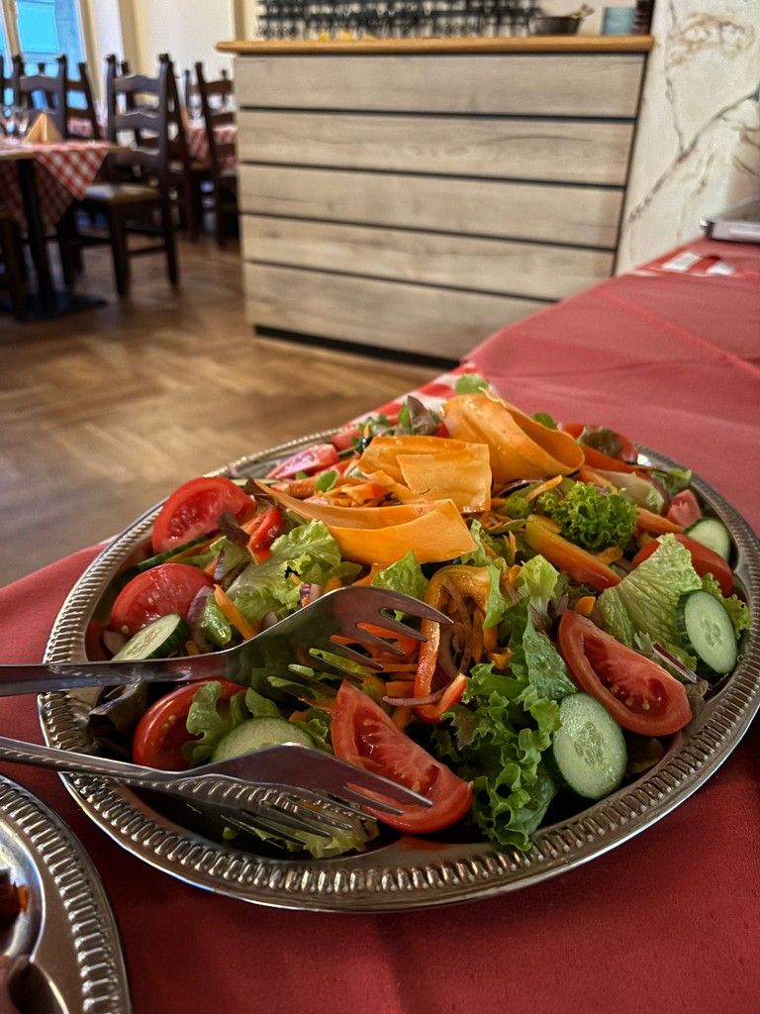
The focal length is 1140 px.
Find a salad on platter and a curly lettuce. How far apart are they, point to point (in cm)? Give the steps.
Salad on platter: pixel (479, 552), depth ≈ 56.9 cm
Curly lettuce: pixel (594, 517), depth ≈ 61.8 cm
Difference in the image plane ≈ 6.8 cm
Depth difference = 61.8 - 56.9 = 4.9 cm
Straight-line distance = √(difference in the image plane² + depth difference²) = √(6.8² + 4.9²) = 8.4 cm
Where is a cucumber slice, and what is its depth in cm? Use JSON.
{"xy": [260, 736], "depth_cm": 49.6}
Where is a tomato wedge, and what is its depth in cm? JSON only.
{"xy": [397, 762], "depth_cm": 49.5}
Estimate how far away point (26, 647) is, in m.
0.612
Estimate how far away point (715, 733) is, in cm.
51.8
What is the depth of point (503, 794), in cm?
48.5
